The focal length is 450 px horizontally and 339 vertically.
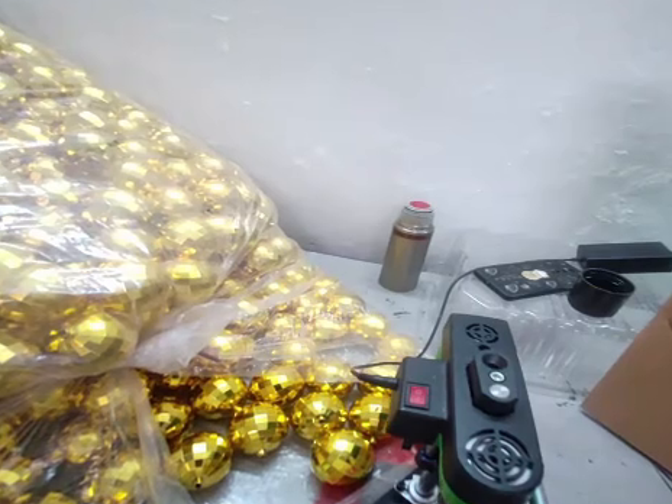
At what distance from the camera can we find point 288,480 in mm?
439

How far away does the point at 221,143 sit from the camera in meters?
0.815

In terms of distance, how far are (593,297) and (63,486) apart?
53.2cm

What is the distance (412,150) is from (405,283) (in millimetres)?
286

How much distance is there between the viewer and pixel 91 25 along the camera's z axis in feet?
2.487

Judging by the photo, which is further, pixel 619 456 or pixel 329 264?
pixel 329 264

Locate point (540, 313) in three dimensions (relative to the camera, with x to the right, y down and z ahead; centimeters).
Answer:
(24.6, 9.7, 52.1)

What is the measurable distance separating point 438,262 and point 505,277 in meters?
0.239

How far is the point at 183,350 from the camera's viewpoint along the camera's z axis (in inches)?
15.25

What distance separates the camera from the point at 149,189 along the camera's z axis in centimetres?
49.0

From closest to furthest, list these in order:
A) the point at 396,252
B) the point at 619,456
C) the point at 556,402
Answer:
the point at 619,456 < the point at 556,402 < the point at 396,252

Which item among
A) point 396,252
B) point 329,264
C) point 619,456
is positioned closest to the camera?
point 619,456

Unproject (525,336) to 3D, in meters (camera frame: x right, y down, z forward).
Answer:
(0.232, 0.135, 0.532)

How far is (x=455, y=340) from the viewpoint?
0.321 meters

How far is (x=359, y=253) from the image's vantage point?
854 millimetres

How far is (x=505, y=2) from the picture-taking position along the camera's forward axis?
56.2 centimetres

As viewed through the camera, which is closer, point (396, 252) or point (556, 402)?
point (556, 402)

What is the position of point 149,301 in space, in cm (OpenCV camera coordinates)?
(-13.9, 4.9, 36.5)

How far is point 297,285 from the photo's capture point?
60.8 cm

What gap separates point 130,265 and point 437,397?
260mm

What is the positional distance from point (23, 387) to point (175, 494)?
0.162 m

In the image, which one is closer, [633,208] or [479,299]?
[479,299]

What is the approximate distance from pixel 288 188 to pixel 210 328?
0.489 m
